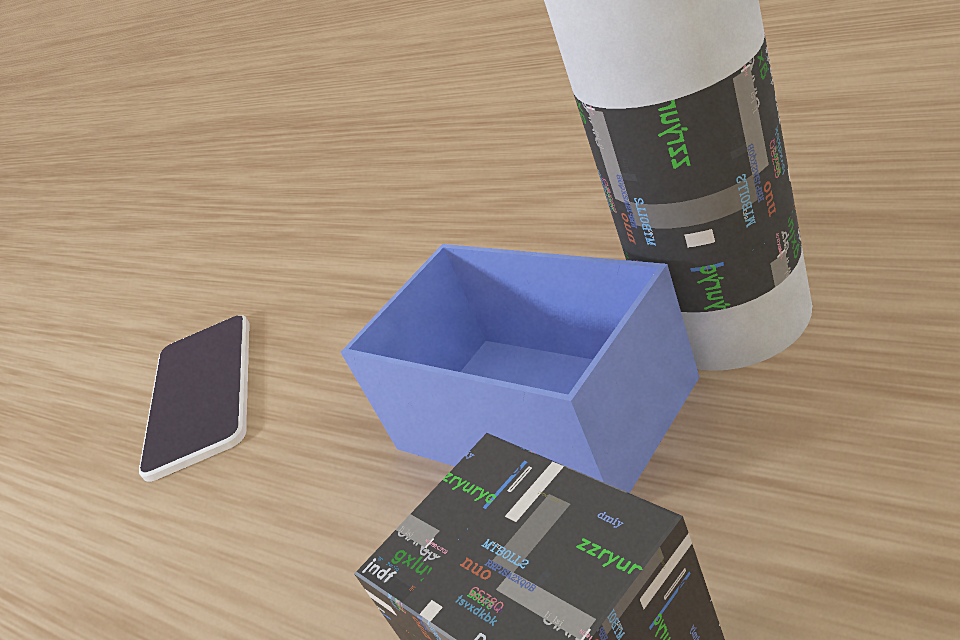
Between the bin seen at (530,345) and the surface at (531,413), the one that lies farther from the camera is the bin seen at (530,345).
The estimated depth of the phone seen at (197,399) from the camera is 0.61 m.
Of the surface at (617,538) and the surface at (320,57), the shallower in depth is the surface at (617,538).
